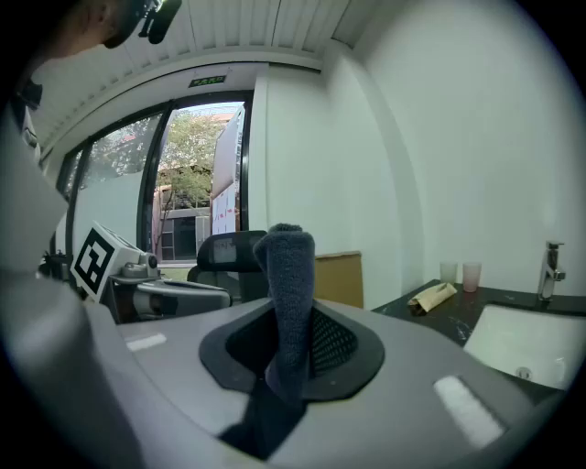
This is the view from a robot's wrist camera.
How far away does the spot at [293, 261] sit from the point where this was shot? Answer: 3.6 inches.
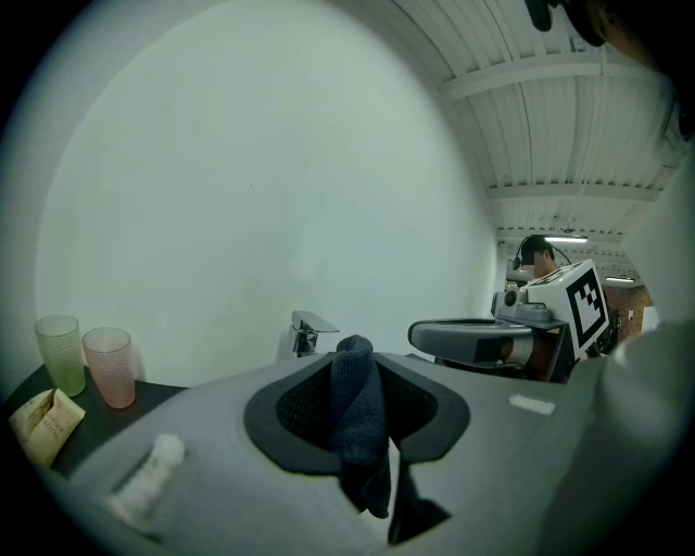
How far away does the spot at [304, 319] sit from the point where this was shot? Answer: 9.4 inches.
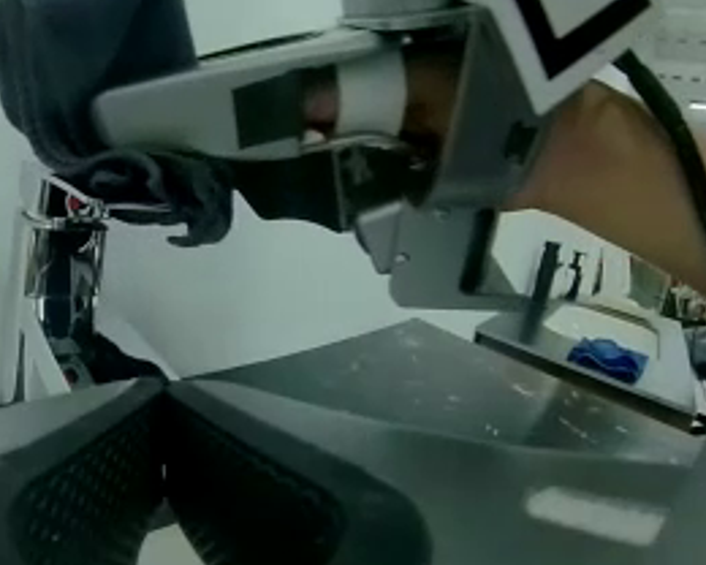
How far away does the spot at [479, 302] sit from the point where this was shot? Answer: 7.0 inches.
